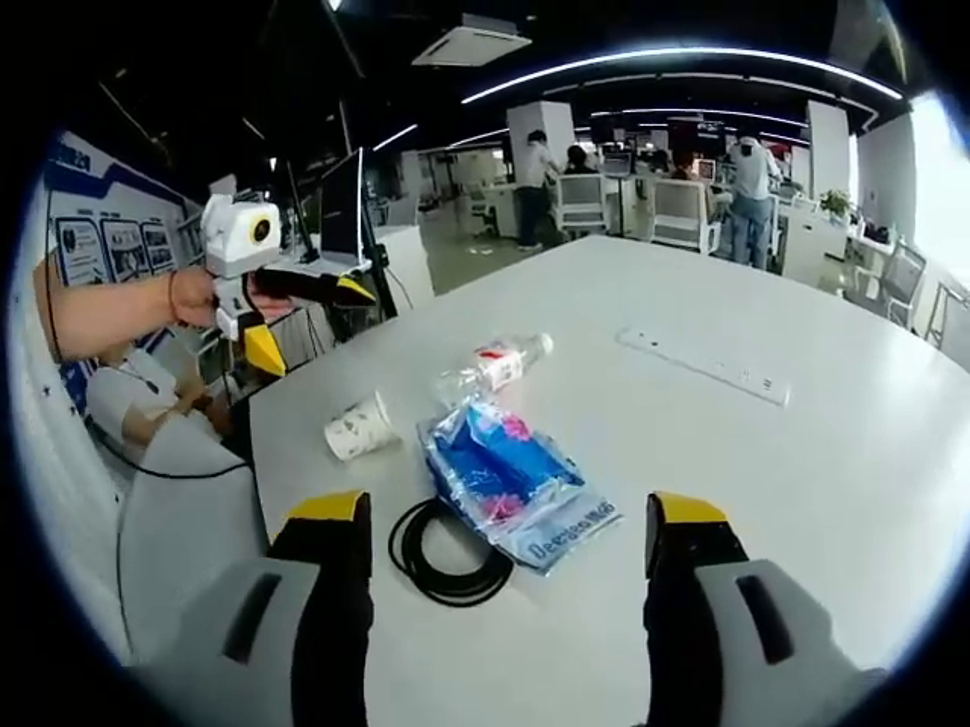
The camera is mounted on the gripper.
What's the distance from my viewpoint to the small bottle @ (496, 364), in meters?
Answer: 0.408 m
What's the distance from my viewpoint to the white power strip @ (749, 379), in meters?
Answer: 0.357 m
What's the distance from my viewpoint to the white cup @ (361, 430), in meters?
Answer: 0.333 m
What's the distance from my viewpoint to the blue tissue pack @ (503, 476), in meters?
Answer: 0.256 m
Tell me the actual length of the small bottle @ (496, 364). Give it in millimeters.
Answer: 179 mm
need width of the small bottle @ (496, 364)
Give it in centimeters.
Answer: 5.5 cm
